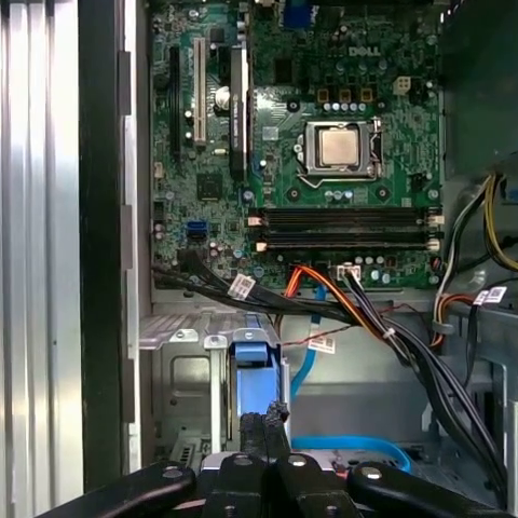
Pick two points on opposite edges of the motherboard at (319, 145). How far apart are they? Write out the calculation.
Actual size ≈ 24.3 cm
Edges: (152, 145), (439, 145)
Size in pixels = 439 - 152 = 287 px
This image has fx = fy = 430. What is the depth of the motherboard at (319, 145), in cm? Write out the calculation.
Depth = focal length * actual size / size in pixels = 430 * 24.3 / 287 = 36.4 cm
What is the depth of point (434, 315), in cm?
34.9
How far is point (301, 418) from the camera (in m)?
0.380
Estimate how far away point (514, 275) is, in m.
0.354
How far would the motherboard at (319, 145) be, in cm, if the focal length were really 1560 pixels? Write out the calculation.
Depth = focal length * actual size / size in pixels = 1560 * 24.3 / 287 = 132.1 cm
